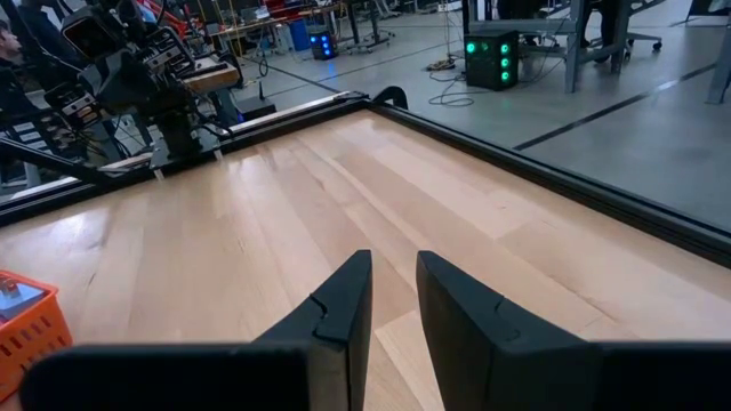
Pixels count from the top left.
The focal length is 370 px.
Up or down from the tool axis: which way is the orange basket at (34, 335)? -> You'd move down.
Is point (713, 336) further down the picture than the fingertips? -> Yes.
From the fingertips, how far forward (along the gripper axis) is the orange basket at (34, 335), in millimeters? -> 141 mm in the pointing direction.
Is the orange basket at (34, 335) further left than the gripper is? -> Yes.
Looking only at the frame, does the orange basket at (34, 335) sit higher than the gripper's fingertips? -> No.
